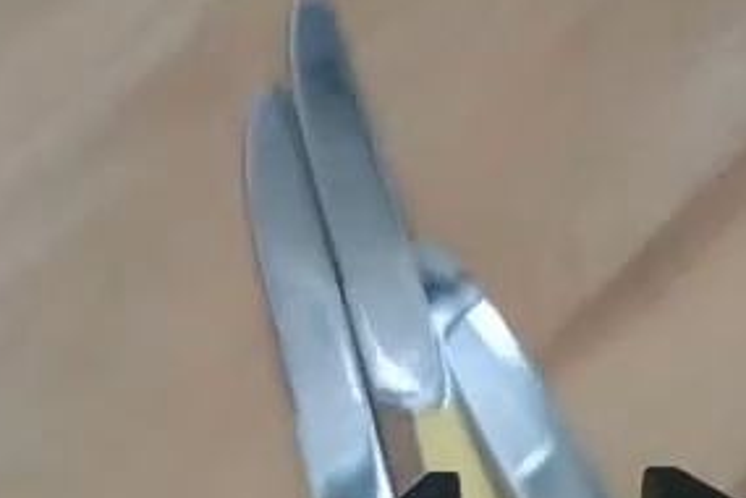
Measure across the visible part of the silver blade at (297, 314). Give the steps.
Actual size ≈ 1.5 cm
Edge pixels: (272, 321), (343, 304)
Size in the image = √((343 - 272)² + (321 - 304)²) = 73 px
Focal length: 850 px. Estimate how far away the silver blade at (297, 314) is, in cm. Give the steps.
Distance from the camera = focal length · actual size / size in the image = 850 · 1.5 / 73 = 17.5 cm
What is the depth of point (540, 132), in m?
0.19
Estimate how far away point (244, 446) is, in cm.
17.2
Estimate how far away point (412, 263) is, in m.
0.18
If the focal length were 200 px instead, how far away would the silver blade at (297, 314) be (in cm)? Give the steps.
Distance from the camera = focal length · actual size / size in the image = 200 · 1.5 / 73 = 4.1 cm
